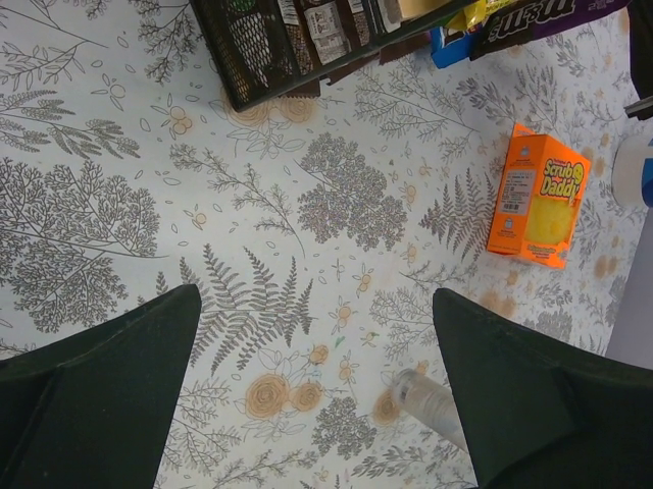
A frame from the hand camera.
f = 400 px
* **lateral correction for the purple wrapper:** 159 mm to the right.
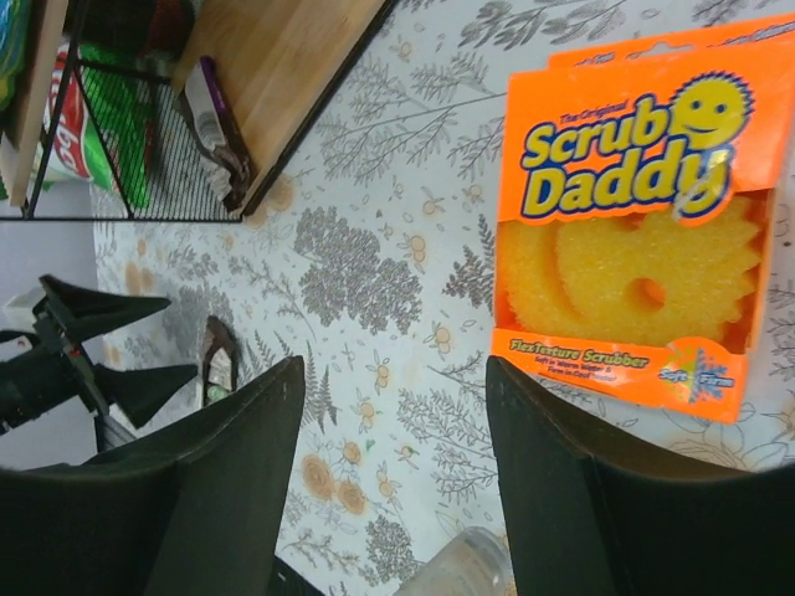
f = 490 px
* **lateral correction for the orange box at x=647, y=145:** 95 mm to the right.
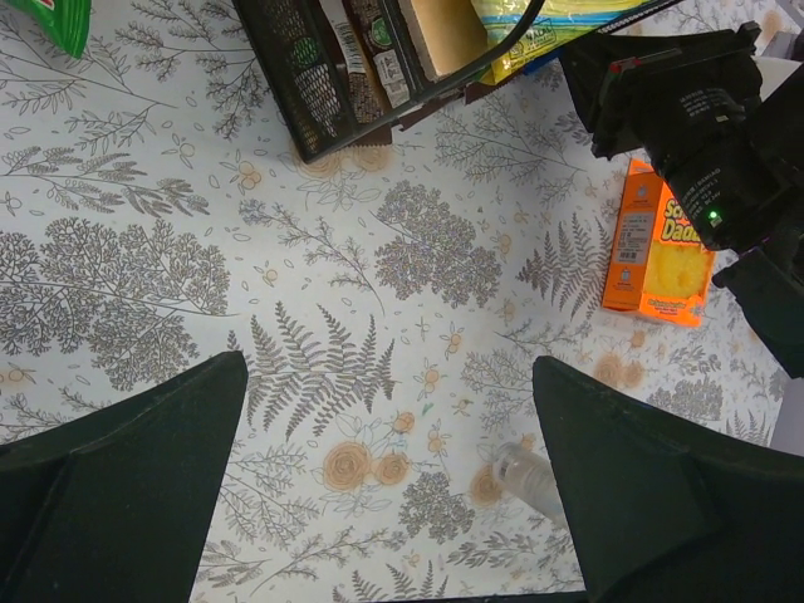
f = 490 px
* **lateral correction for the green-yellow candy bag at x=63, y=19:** 160 mm to the left.
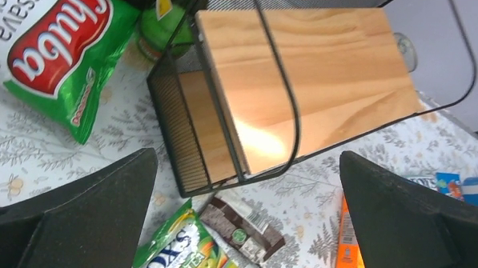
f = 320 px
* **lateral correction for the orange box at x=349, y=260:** 151 mm to the right.
